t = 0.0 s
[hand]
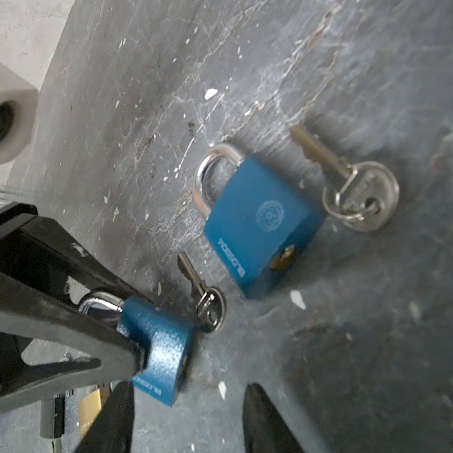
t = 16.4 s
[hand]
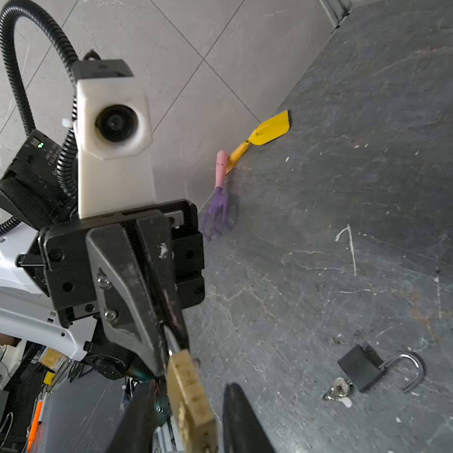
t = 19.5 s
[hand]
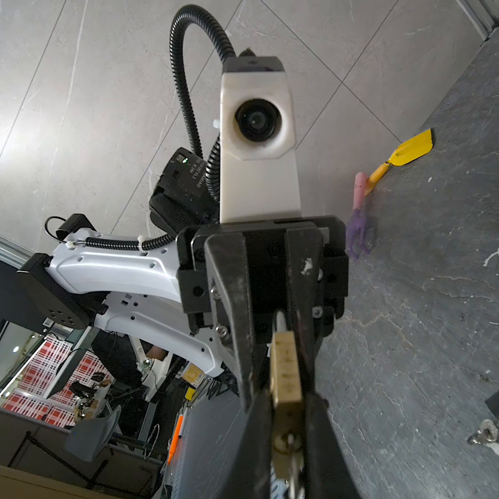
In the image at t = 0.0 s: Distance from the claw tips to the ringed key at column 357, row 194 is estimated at eight centimetres.
